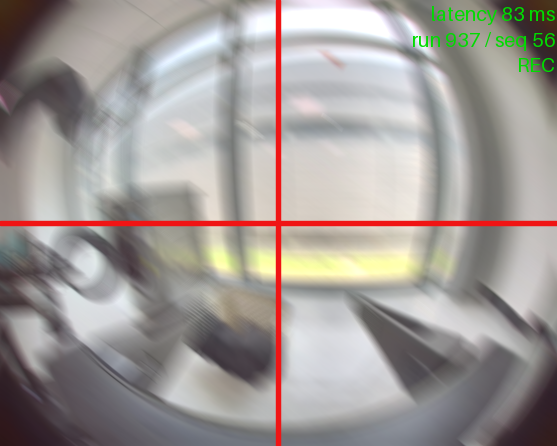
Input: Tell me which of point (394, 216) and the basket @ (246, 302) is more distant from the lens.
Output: point (394, 216)
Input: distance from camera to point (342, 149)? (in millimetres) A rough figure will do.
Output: roughly 890 mm
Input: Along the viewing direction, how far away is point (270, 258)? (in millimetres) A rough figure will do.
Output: roughly 1186 mm
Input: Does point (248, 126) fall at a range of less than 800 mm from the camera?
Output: no
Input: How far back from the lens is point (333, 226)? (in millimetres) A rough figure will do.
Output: roughly 1027 mm
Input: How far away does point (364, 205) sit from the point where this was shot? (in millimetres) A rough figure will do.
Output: roughly 953 mm
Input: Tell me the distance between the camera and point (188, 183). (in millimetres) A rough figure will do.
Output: roughly 1148 mm
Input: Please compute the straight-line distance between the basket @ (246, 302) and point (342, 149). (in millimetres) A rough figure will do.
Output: roughly 1069 mm
